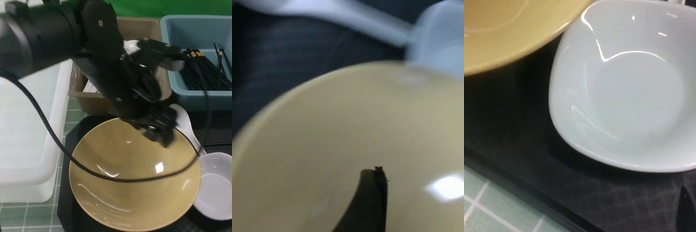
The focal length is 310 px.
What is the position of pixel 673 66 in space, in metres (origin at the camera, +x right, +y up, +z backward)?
(0.072, 0.038, -0.241)

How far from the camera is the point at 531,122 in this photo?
0.24 m

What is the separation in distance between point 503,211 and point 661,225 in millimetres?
110

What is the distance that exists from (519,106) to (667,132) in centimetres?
11.4

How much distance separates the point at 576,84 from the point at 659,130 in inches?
2.73

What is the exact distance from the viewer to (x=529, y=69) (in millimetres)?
258

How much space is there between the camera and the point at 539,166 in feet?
0.76

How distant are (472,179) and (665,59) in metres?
0.17

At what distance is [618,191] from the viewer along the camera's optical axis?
0.728 ft

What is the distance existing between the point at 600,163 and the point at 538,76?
86 millimetres

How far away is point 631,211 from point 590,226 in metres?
0.03

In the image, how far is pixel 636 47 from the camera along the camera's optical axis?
0.24 meters

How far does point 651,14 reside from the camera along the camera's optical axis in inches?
9.22

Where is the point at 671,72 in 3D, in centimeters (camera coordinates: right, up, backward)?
(7.0, 3.3, -24.2)

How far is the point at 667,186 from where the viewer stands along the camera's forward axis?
0.22 meters

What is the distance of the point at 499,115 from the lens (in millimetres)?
246

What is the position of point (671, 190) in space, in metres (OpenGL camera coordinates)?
(0.065, -0.052, -0.220)

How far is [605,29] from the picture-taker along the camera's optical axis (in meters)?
0.24
